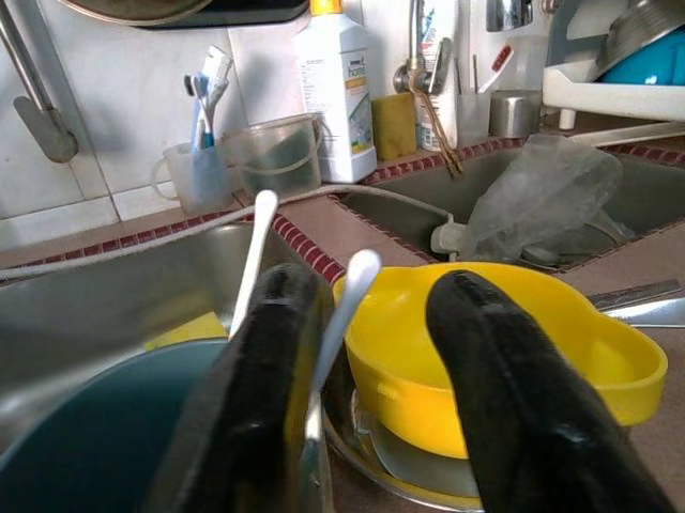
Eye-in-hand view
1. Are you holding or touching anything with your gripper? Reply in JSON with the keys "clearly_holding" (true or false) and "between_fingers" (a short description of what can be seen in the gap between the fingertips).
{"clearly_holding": false, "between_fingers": "part of a yellow bowl, seen beyond the fingertips"}
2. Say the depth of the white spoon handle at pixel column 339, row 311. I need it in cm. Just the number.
9.7
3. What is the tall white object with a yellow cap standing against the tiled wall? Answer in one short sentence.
It is a plastic bottle with a printed label.
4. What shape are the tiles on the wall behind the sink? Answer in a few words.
Flat and rectangular.
